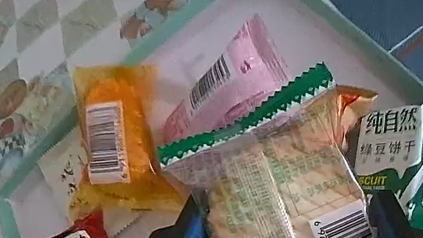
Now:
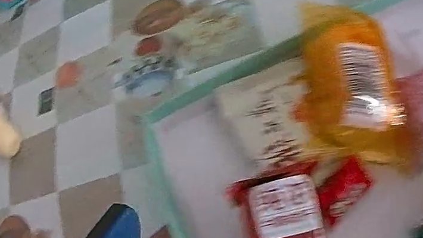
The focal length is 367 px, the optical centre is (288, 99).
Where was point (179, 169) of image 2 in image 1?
[33, 231]
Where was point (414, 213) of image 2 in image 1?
out of view
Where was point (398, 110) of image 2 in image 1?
[146, 158]
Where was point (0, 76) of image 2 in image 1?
out of view
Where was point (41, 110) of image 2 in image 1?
out of view
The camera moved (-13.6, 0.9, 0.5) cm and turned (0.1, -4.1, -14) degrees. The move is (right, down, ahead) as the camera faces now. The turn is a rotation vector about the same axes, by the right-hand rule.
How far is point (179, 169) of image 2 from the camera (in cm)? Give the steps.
In image 1: (33, 231)
Lens distortion: too large to triangulate
Depth ≈ 24.0 cm
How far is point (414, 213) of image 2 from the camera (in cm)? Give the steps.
In image 1: out of view, so can't triangulate
Depth ≈ 20.9 cm
